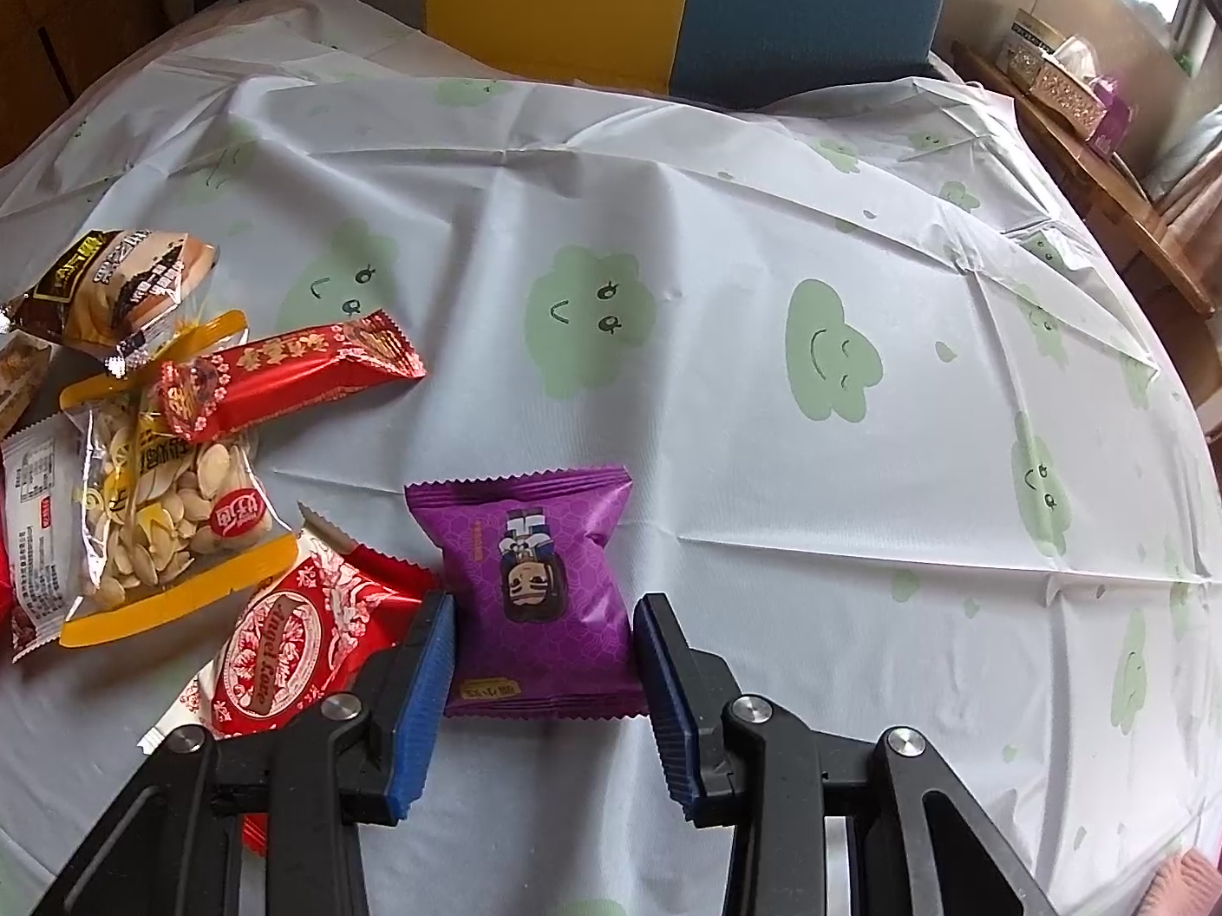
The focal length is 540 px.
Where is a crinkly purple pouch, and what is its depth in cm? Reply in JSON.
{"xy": [545, 618], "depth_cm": 10.8}
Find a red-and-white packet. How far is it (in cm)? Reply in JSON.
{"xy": [347, 602], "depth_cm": 11.9}
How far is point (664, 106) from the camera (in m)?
0.25
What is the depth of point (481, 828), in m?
0.11
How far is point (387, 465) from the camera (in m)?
0.15
